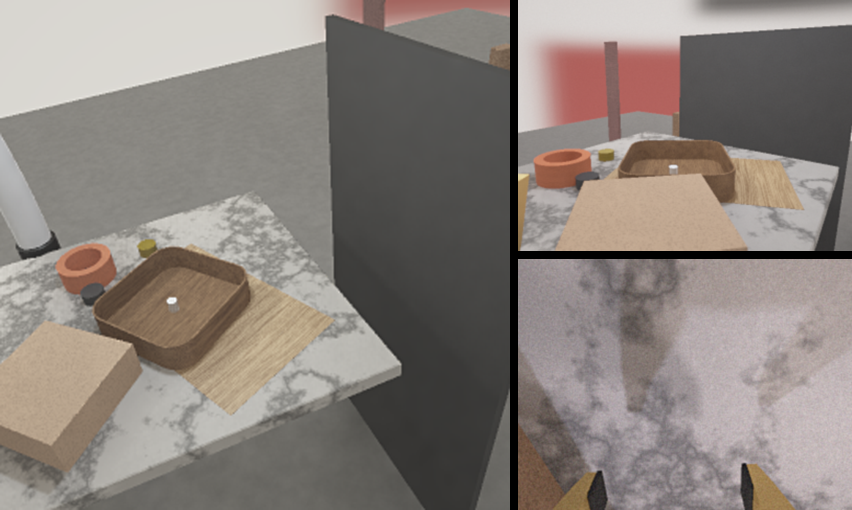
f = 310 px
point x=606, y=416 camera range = 17.8cm.
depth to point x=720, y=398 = 17.5cm.
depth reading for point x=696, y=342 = 16.3cm.
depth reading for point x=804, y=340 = 16.3cm.
